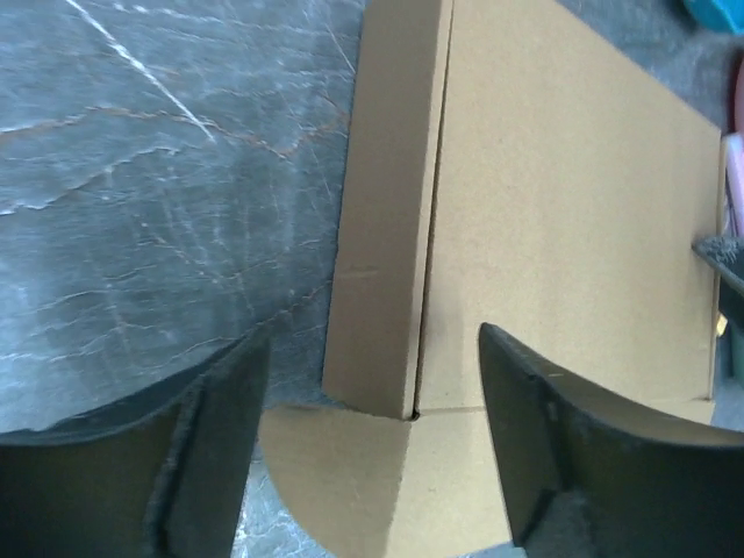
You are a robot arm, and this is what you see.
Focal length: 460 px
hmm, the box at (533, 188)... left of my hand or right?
right

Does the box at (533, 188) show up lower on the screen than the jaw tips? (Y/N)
N.

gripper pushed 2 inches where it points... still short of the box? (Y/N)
Y.

